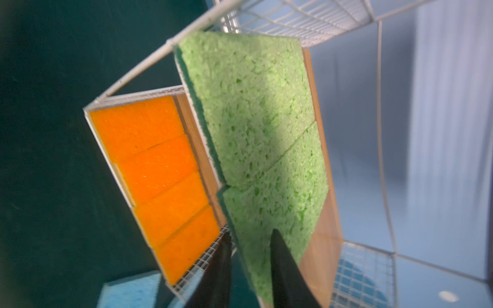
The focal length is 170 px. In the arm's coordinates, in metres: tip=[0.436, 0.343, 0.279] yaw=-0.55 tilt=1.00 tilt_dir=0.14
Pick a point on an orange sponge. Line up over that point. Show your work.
Orange sponge: at (168, 211)
Going straight down, the gripper lands at: (246, 240)
Offset right in the picture ≈ 0.069 m (measured in the arm's xy plane; from this camera angle, the point appears left of the landing spot)
Offset up in the picture ≈ -0.036 m (measured in the arm's xy plane; from this camera angle, the point appears above the landing spot)
Picture right, in the arm's axes = (cos(yaw), sin(yaw)) = (cos(-0.55), sin(-0.55)) = (0.853, -0.523)
Picture up, in the arm's axes = (-sin(yaw), cos(yaw)) = (0.523, 0.853)
Move = offset right × picture right + offset up × picture up = 0.069 × (0.853, -0.523) + (-0.036) × (0.523, 0.853) = (0.040, -0.067) m
New position = tip + move = (0.436, 0.343) + (0.040, -0.067) = (0.476, 0.276) m
Distance to move = √(0.040² + (-0.067)²) = 0.078 m
Lined up before the move (within 0.02 m)? 0.078 ≥ 0.02, so no
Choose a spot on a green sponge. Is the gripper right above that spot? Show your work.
Green sponge: at (247, 79)
Going straight down, the gripper lands at: (246, 240)
Offset right in the picture ≈ -0.007 m
Offset up in the picture ≈ 0.082 m
Picture right, in the arm's axes = (cos(yaw), sin(yaw)) = (cos(-0.55), sin(-0.55)) = (0.853, -0.523)
Picture up, in the arm's axes = (-sin(yaw), cos(yaw)) = (0.523, 0.853)
Move = offset right × picture right + offset up × picture up = -0.007 × (0.853, -0.523) + 0.082 × (0.523, 0.853) = (0.037, 0.074) m
New position = tip + move = (0.436, 0.343) + (0.037, 0.074) = (0.473, 0.417) m
Distance to move = √(0.037² + 0.074²) = 0.083 m
Lined up (within 0.02 m)? 0.083 ≥ 0.02, so no
